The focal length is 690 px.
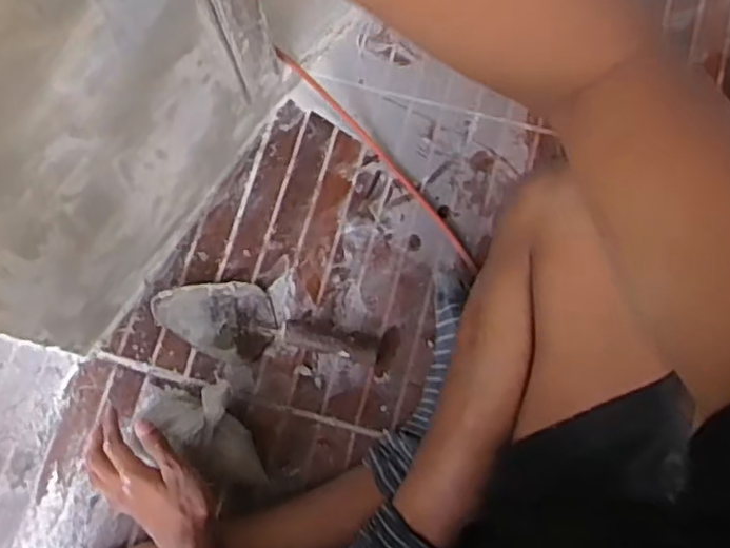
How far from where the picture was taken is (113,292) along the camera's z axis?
0.780 metres

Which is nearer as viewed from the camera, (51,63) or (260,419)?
(51,63)

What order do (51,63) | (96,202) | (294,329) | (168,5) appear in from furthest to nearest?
(294,329) → (96,202) → (168,5) → (51,63)

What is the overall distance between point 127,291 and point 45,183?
26.5 cm

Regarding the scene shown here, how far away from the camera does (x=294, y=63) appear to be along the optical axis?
844mm

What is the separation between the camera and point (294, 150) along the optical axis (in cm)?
86.2

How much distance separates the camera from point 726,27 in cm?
90.8

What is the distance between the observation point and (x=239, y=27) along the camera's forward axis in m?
0.694

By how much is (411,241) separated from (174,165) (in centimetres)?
28.4

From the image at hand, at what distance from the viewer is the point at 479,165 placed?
852 millimetres

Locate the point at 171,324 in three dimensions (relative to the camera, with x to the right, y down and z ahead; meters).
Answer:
(-0.220, 0.057, 0.792)

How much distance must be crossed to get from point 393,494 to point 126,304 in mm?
382

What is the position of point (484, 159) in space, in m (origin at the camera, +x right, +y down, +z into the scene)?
(0.147, -0.141, 0.853)

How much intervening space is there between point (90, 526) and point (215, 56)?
52.6 cm

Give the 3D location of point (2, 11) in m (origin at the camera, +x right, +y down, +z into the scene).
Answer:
(-0.223, -0.162, 0.432)

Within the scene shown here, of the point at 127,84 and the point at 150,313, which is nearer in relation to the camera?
the point at 127,84

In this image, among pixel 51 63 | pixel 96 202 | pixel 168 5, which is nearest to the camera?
pixel 51 63

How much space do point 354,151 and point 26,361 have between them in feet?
1.519

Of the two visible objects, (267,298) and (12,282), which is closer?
(12,282)

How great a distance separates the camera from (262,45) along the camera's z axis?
0.755 m

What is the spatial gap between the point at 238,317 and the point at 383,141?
280 millimetres

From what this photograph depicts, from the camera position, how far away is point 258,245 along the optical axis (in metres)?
0.836

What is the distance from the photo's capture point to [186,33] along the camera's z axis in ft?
2.048
